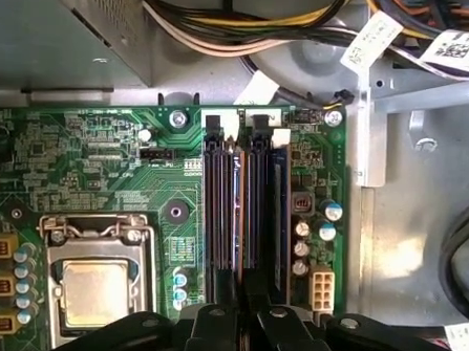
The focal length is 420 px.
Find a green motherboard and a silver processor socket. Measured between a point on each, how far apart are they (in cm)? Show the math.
Green motherboard: at (30, 225), depth: about 19.5 cm
Silver processor socket: at (100, 271), depth: about 19.3 cm
Difference in the image plane: about 3.9 cm
Depth difference = 19.5 - 19.3 = 0.2 cm
Total distance = sqrt(difference in the image plane^2 + depth difference^2) = sqrt(3.9^2 + 0.2^2) = 3.9 cm
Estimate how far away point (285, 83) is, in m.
0.201
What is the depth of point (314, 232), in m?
0.192
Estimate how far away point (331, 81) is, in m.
0.202
